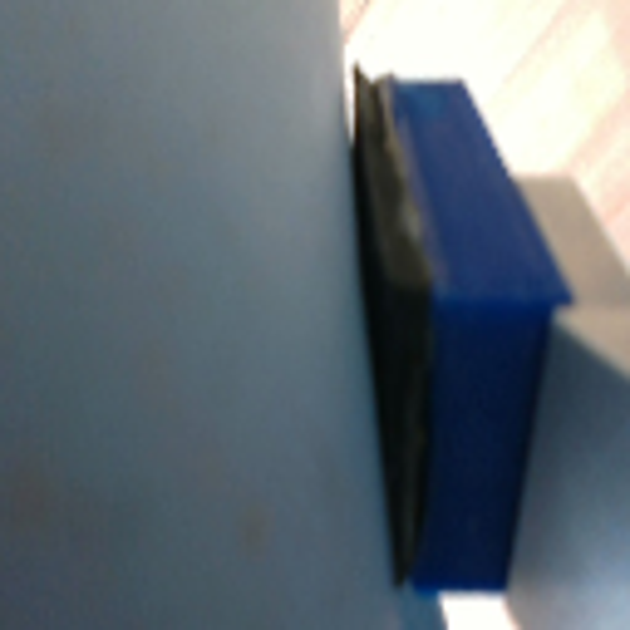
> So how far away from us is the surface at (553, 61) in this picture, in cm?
27.0
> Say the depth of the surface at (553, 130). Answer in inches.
11.1
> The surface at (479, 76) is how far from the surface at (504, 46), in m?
0.013
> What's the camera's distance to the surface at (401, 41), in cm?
26.8
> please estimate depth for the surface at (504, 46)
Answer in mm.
268
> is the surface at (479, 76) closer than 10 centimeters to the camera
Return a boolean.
False
